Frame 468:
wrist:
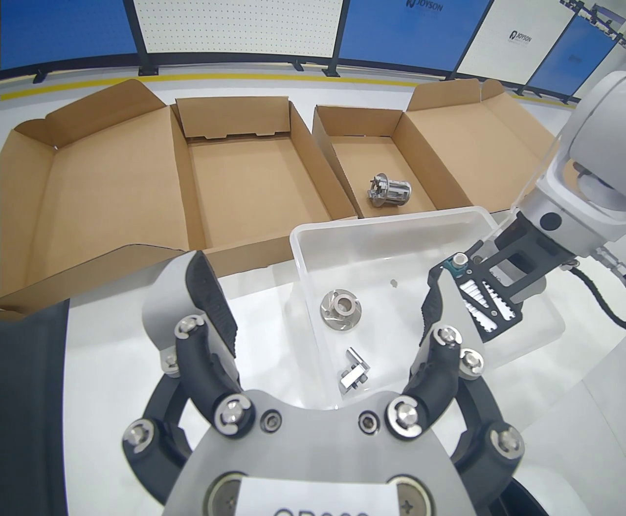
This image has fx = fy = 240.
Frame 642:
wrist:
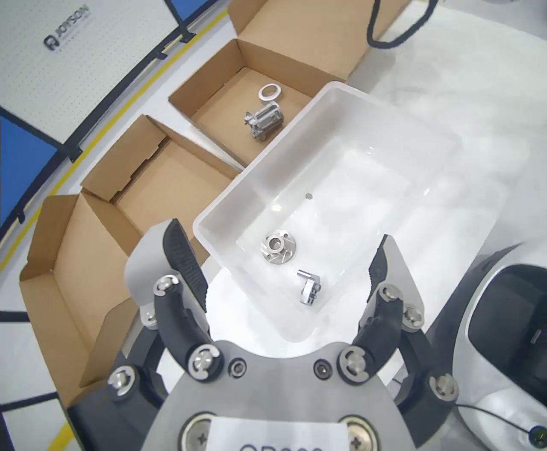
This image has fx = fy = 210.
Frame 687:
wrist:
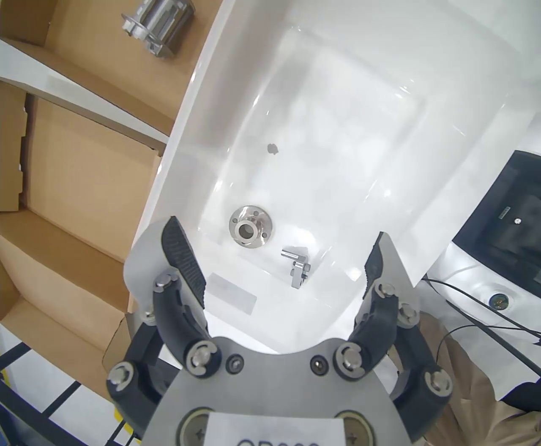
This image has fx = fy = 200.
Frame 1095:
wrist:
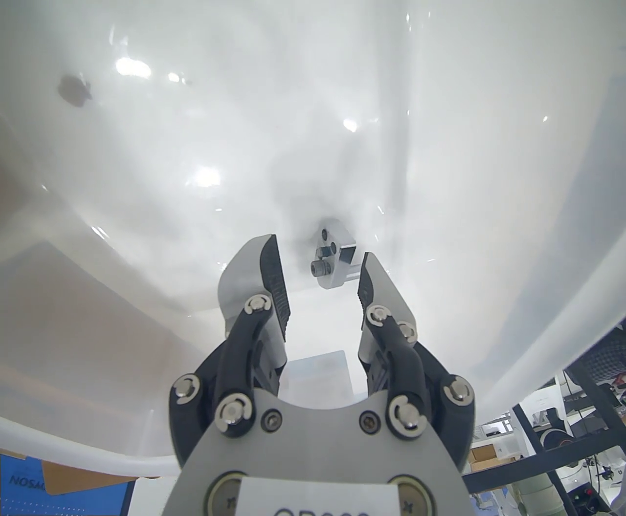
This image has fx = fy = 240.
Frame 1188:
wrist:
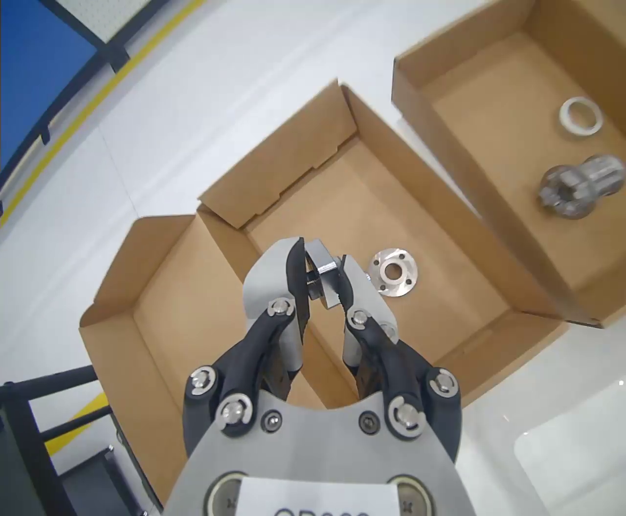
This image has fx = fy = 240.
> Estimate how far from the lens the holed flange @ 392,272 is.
Estimated at 27.3 cm.
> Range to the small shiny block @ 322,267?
That's 11.9 cm.
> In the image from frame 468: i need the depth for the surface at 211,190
39.3 cm from the camera.
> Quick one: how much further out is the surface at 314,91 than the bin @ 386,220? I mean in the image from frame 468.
Something like 134.7 cm.
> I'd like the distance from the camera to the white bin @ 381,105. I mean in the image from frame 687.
20.5 cm, roughly.
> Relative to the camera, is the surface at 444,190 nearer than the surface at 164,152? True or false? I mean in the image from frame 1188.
true
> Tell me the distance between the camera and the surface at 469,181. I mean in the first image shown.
The camera is 41.3 cm from the surface at 469,181.
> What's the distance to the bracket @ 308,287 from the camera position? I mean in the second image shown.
That's 28.5 cm.
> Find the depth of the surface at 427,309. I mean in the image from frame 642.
Somewhere near 25.2 cm.
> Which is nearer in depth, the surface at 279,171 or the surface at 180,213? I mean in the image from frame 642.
Should be the surface at 279,171.
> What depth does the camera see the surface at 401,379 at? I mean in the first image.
29.2 cm, roughly.
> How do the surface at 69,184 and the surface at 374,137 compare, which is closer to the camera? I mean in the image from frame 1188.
The surface at 374,137, I think.
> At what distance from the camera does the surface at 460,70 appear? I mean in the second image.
33.4 cm from the camera.
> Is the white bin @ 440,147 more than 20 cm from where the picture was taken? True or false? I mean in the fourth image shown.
false
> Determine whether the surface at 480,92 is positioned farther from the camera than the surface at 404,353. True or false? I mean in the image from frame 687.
true
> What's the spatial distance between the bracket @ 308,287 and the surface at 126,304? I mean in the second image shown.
Estimated: 26.9 cm.
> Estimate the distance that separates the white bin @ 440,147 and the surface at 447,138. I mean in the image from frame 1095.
0.5 cm or so.
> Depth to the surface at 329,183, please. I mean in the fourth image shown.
12.3 cm from the camera.
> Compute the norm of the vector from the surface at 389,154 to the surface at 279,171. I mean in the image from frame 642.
About 17.8 cm, straight-line.
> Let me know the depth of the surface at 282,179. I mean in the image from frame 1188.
Its depth is about 29.3 cm.
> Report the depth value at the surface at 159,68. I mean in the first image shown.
148.0 cm, roughly.
